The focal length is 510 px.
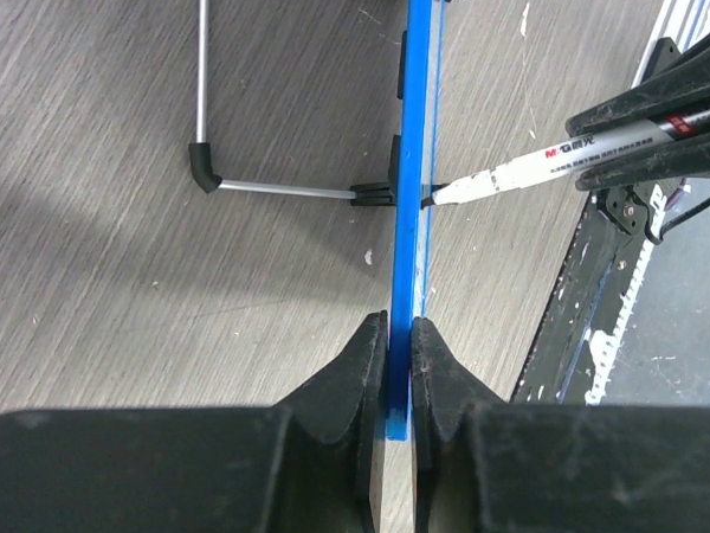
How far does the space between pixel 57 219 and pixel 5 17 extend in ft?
0.291

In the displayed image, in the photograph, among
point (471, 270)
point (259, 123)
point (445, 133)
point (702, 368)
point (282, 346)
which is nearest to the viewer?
point (259, 123)

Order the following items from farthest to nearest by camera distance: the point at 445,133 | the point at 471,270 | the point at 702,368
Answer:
the point at 702,368 > the point at 471,270 > the point at 445,133

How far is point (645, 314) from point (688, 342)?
11.7cm

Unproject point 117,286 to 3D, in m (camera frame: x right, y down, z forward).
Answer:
(-0.118, 0.010, 0.268)

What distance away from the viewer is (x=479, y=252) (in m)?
0.395

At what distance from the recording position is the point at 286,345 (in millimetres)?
320

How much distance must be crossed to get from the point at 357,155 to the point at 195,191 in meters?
0.104

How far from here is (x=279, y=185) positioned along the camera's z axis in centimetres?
30.5

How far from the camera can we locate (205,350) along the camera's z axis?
0.965 ft

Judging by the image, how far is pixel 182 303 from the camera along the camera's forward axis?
28.6cm

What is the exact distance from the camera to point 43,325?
0.835 feet

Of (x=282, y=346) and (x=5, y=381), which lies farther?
(x=282, y=346)

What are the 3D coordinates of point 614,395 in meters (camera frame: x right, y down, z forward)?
(0.275, 0.136, 0.516)

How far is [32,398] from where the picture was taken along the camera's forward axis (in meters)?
0.256

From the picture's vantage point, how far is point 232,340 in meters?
0.301

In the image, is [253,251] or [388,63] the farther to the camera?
[388,63]

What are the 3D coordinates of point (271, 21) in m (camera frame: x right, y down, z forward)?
(-0.046, -0.138, 0.292)

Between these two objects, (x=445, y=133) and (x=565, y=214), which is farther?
(x=565, y=214)

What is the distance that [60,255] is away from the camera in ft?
0.836

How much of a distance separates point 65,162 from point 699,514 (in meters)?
0.279

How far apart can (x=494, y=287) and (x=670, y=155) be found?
28.1 centimetres

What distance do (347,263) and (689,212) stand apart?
44.8 centimetres
